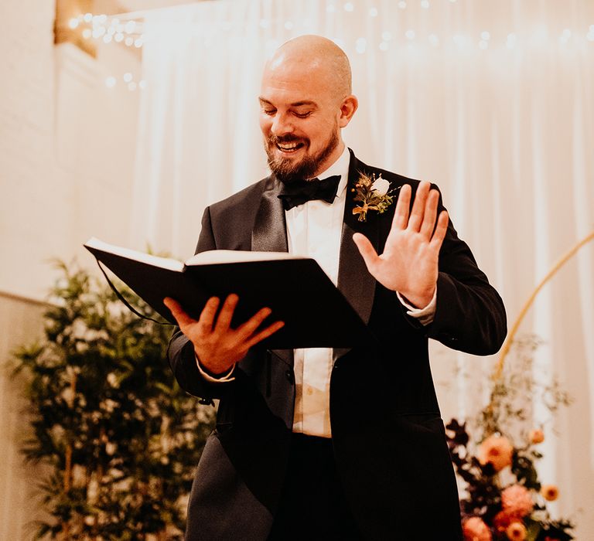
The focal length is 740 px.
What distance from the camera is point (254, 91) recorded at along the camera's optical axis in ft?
14.8

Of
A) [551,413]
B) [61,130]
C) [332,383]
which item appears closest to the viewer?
[332,383]

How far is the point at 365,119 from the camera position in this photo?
428 centimetres

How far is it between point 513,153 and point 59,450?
2.85 meters

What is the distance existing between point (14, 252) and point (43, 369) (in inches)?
25.2

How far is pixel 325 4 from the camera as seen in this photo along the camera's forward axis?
4.50 metres

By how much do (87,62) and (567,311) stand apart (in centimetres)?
318

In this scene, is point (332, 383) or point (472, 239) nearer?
point (332, 383)

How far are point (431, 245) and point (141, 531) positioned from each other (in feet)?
9.02

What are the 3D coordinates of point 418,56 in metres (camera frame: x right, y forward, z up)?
(0.71, 4.29, 1.24)

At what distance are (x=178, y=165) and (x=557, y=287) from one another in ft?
7.69

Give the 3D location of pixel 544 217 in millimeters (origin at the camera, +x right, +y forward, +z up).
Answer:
(1322, 3934, 283)

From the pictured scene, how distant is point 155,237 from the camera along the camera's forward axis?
4508mm

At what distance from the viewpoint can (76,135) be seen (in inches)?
177

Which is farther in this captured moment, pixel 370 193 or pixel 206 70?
pixel 206 70

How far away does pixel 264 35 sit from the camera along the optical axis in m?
4.55

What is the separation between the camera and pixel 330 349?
1.61 m

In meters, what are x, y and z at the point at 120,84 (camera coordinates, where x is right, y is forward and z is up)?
(-1.16, 4.85, 1.22)

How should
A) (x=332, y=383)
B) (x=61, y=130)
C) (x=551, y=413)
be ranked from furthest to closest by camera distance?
1. (x=61, y=130)
2. (x=551, y=413)
3. (x=332, y=383)

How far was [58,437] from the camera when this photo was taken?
390cm

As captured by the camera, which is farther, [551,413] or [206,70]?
[206,70]

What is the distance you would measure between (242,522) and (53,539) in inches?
103

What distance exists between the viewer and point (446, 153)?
4.15 m
